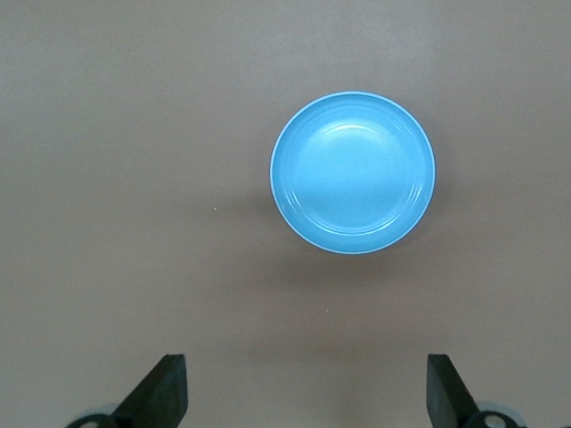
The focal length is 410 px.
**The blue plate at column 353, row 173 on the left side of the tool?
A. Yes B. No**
B. No

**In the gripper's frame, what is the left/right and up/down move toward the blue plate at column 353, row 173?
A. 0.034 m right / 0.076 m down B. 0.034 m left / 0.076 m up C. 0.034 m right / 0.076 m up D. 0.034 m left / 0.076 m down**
C. 0.034 m right / 0.076 m up

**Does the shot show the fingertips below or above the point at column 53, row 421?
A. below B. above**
B. above

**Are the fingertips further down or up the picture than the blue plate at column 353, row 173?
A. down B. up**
A. down

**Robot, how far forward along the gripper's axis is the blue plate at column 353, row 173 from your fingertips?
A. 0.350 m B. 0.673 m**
A. 0.350 m

